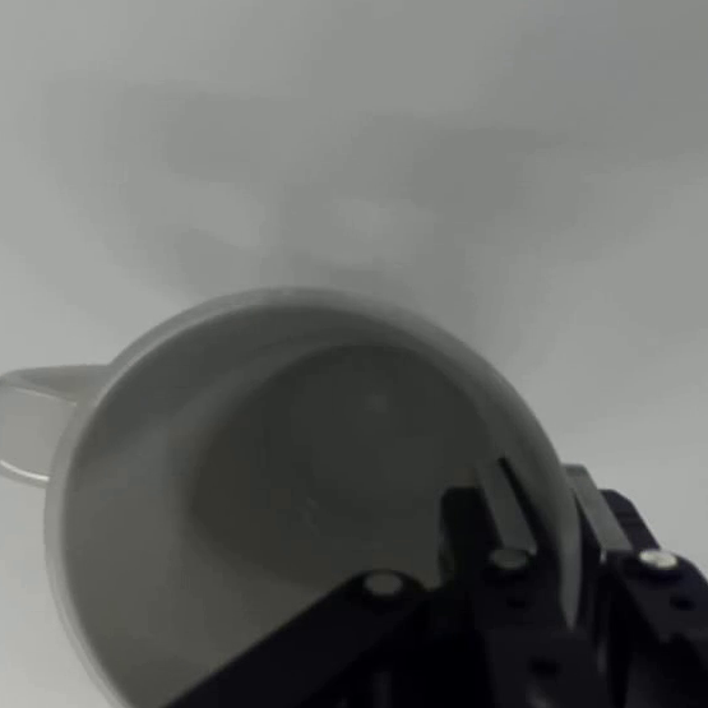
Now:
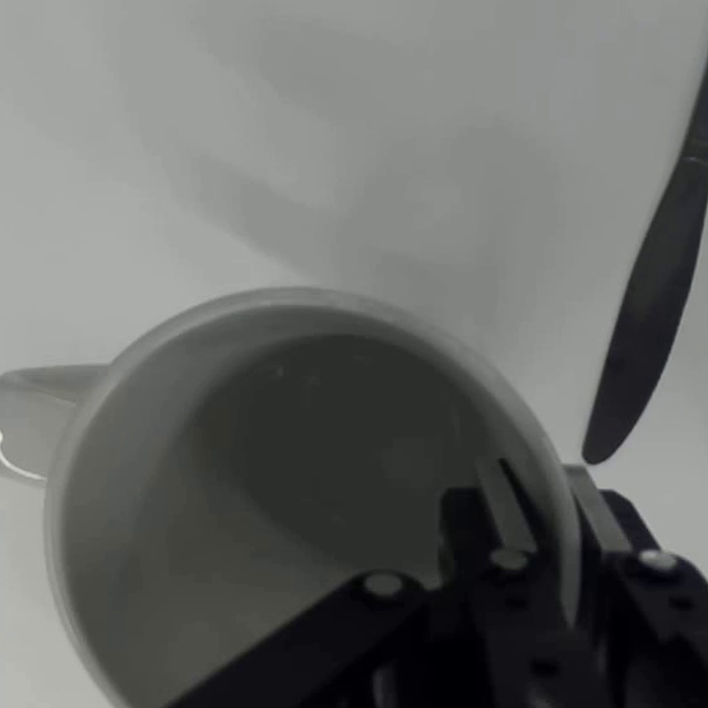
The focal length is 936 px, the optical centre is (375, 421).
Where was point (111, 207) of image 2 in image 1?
[183, 168]
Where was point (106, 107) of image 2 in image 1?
[153, 73]
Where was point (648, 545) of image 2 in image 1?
on the gripper
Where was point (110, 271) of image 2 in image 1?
[199, 232]
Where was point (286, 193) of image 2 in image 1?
[348, 89]
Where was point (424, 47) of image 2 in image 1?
out of view
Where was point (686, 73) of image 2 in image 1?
out of view
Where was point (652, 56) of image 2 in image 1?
out of view
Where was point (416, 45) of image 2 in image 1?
out of view
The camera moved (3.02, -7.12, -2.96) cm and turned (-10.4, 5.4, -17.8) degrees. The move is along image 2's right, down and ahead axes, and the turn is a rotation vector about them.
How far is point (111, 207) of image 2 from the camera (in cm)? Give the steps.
In image 1: (183, 168)
Lens distortion: small
Without the rotation = (183, 168) rotated by (10.4, -5.4, 17.8) degrees = (196, -98)
Shift in y = -98 - 207 = -305 px
Pixels from centre = -98 - 421 = -519 px
Depth = (focal length * move down - pixels from centre * move ahead) / shift = (936 * (-7.12) - (-519) * (-2.96)) / (-305) = (-6664.32 - 1536.24) / (-305) = -8200.56 / (-305) = 26.9 cm
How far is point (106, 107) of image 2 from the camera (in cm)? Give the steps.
In image 1: (153, 73)
Lens distortion: small
Without the rotation = (153, 73) rotated by (10.4, -5.4, 17.8) degrees = (193, -220)
Shift in y = -220 - 107 = -327 px
Pixels from centre = -220 - 421 = -641 px
Depth = (focal length * move down - pixels from centre * move ahead) / shift = (936 * (-7.12) - (-641) * (-2.96)) / (-327) = (-6664.32 - 1897.36) / (-327) = -8561.68 / (-327) = 26.2 cm
